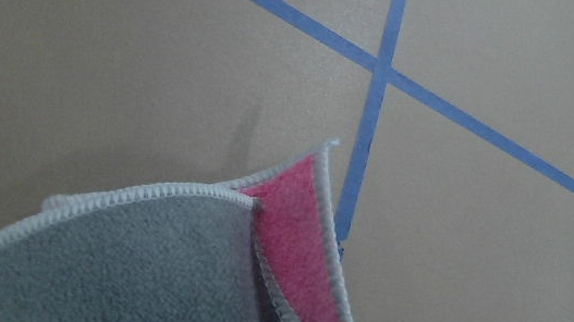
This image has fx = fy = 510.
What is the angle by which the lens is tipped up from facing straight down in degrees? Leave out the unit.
29
